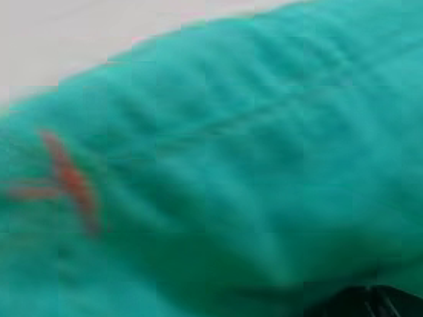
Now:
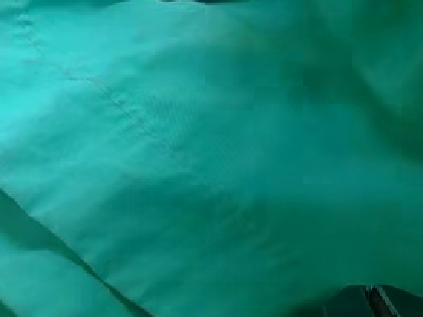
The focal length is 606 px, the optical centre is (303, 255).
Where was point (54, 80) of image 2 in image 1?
hidden
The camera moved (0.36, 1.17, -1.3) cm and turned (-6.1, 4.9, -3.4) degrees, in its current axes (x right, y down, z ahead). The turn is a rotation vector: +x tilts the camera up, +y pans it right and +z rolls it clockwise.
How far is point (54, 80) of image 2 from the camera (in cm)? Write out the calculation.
In image 1: hidden, so can't triangulate
Estimated depth ≈ 11.2 cm
